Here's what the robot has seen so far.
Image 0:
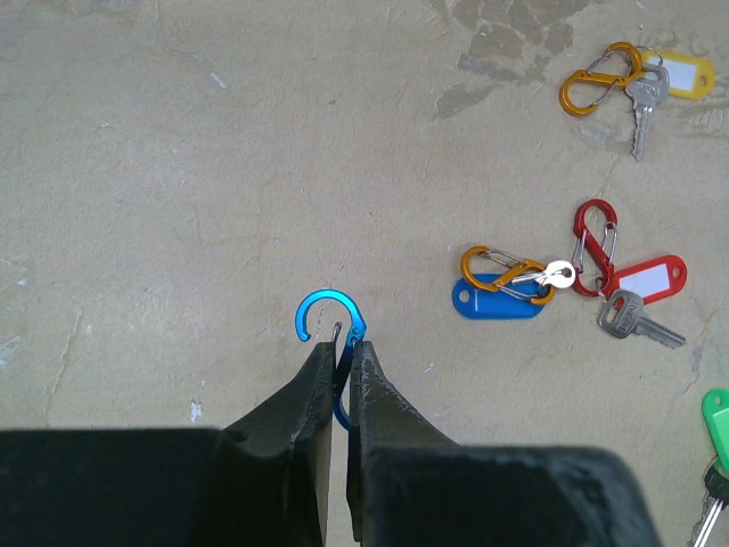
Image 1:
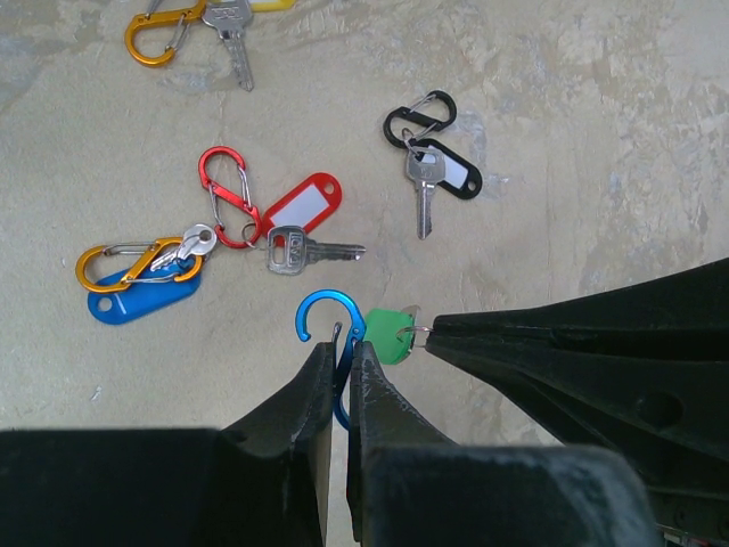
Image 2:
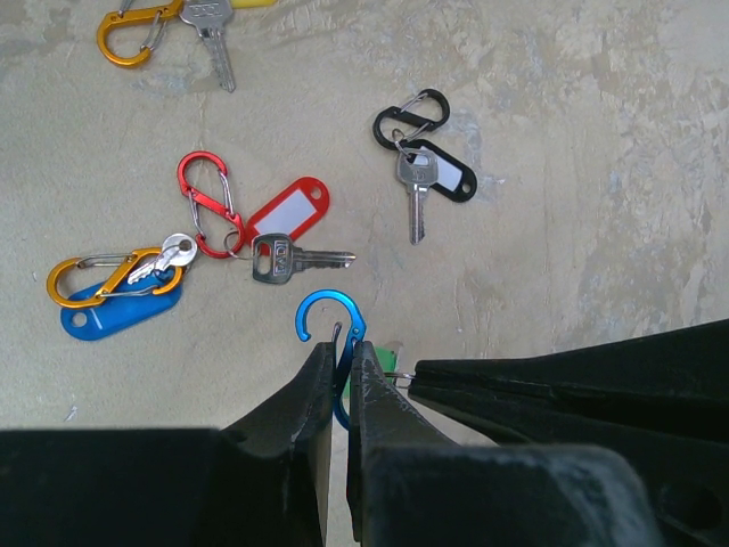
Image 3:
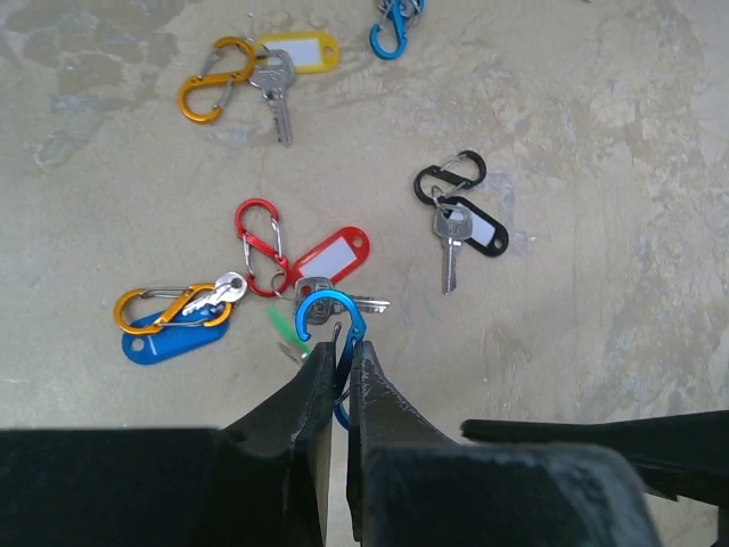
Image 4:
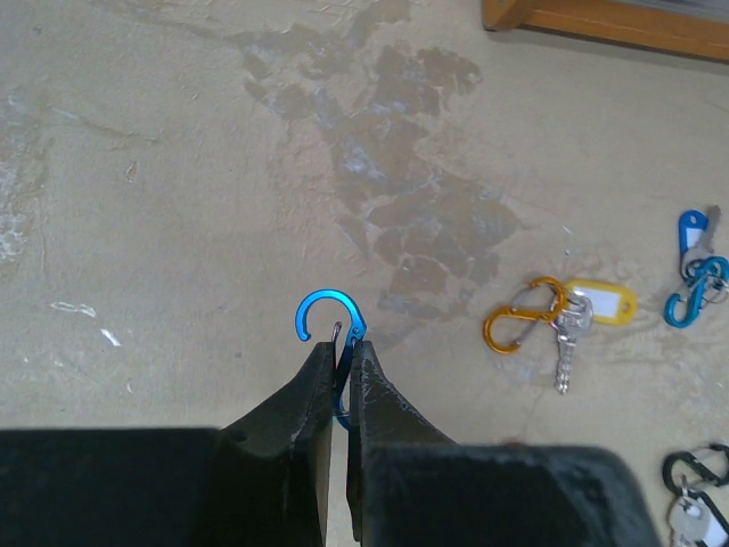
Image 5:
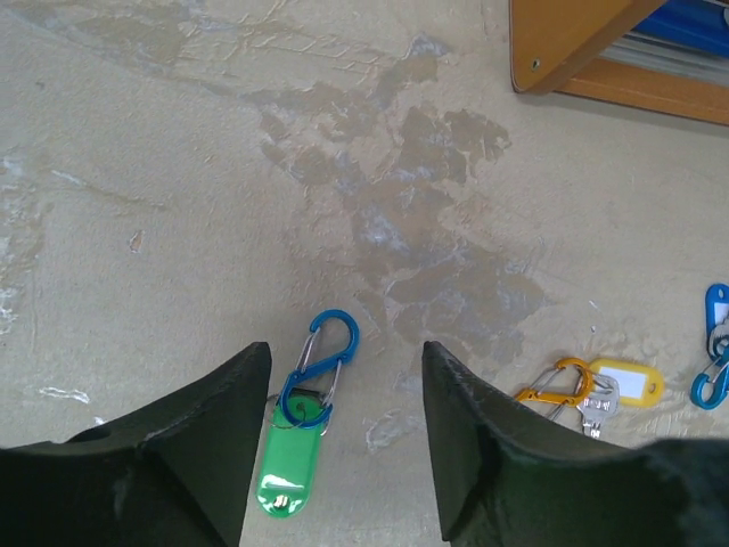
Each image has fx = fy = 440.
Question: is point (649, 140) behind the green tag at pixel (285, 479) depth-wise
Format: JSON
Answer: {"result": true}

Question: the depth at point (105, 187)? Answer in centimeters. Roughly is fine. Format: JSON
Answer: {"result_cm": 18}

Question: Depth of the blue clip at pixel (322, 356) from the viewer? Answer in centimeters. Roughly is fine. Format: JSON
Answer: {"result_cm": 19}

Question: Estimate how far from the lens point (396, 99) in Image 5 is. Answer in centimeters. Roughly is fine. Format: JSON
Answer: {"result_cm": 22}

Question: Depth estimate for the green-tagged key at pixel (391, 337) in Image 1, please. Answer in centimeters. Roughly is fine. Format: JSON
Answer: {"result_cm": 16}

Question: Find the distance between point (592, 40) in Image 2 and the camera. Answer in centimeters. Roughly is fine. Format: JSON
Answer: {"result_cm": 31}

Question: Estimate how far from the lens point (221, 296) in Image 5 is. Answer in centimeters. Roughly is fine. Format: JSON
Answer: {"result_cm": 19}

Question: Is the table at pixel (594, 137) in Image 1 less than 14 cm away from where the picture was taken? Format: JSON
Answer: {"result": false}

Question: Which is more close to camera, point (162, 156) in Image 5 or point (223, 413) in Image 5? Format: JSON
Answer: {"result": "point (223, 413) in Image 5"}

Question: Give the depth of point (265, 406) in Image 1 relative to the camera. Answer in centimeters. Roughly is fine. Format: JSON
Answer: {"result_cm": 9}

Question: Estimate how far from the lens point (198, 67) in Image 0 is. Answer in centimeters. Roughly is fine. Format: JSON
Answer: {"result_cm": 20}

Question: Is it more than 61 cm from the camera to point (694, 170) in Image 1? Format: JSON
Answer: {"result": false}

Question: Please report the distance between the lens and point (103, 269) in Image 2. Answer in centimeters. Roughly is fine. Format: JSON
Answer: {"result_cm": 19}

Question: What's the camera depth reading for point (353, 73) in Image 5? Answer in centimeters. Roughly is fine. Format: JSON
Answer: {"result_cm": 21}

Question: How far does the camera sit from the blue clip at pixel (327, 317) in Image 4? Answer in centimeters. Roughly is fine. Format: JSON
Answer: {"result_cm": 21}

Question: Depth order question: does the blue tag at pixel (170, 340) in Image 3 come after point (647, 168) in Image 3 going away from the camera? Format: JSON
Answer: {"result": false}

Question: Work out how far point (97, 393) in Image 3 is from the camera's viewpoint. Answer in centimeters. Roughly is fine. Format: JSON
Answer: {"result_cm": 20}

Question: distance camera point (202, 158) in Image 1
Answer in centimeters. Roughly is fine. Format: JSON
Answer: {"result_cm": 21}

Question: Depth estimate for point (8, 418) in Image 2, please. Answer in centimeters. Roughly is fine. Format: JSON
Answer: {"result_cm": 18}

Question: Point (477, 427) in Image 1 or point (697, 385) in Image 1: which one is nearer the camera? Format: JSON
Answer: {"result": "point (697, 385) in Image 1"}

